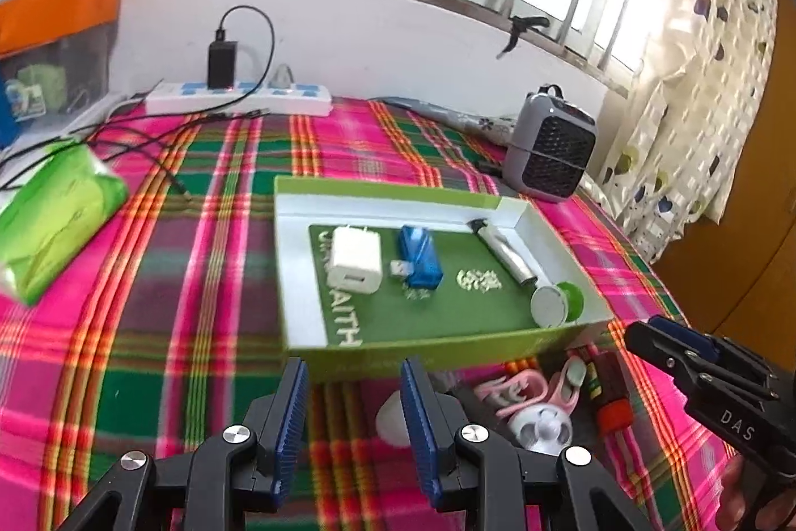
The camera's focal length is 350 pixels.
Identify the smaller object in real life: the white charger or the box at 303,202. white charger
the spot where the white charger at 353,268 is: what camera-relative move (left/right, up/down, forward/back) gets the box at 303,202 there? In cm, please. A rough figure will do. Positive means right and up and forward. (+4, -5, -5)
